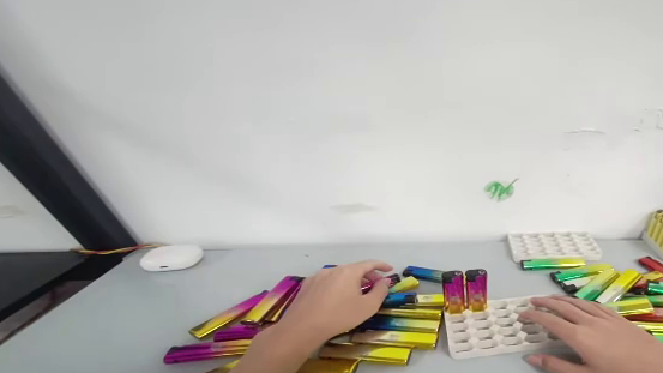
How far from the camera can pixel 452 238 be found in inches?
20.61

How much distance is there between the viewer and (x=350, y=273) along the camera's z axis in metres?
0.37

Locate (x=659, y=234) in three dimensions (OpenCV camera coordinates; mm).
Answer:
(414, 76, 384)

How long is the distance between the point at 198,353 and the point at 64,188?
0.35 metres

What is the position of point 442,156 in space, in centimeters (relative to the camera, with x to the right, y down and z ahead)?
(13.0, -5.1, 46.1)

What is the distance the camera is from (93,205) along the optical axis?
63.5cm

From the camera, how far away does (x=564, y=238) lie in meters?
0.45

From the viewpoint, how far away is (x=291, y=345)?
1.027 feet

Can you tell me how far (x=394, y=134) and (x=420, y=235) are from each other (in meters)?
0.19

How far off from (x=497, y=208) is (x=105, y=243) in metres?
0.52

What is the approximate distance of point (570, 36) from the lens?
35.0cm

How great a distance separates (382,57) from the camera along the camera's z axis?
1.454ft

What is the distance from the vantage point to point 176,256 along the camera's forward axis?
57.6 centimetres

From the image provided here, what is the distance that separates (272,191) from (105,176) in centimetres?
19.2

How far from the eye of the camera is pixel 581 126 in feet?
1.27

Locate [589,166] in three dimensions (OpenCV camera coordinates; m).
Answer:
(0.309, -0.041, 0.409)
